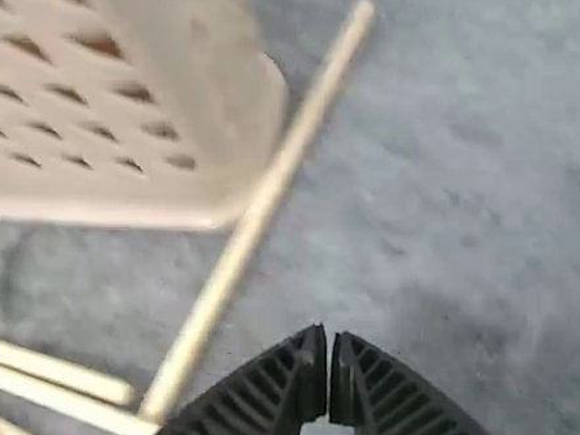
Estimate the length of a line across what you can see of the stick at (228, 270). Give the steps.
Physical size: about 16.3 cm
Edge pixels: (149, 419), (371, 4)
Size in pixels = sqrt((371 - 149)^2 + (419 - 4)^2) = 471 px
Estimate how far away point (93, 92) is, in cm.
14.1
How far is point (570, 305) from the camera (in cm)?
16.9
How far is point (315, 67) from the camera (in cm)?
21.6
